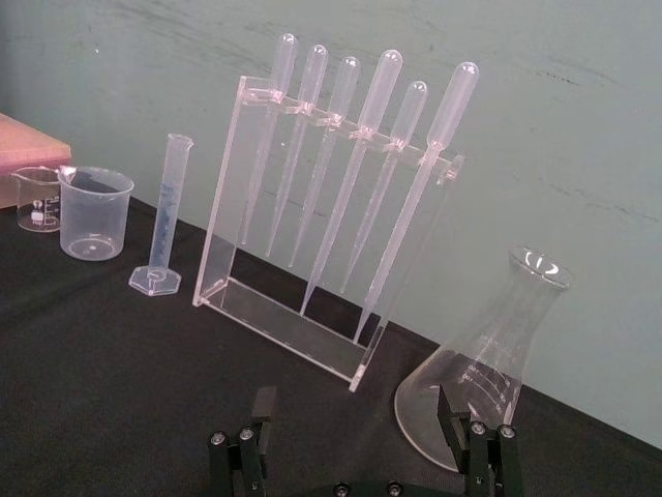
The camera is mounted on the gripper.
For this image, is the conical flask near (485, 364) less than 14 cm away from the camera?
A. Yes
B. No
B
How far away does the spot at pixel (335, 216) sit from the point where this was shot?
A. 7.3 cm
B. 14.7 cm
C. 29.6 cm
C
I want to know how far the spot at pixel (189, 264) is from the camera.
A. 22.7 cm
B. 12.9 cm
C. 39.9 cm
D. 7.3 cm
C
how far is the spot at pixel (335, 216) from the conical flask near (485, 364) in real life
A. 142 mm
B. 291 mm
A
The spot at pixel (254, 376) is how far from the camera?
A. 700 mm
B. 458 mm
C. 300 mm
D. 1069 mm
C
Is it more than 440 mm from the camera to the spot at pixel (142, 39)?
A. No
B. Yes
B
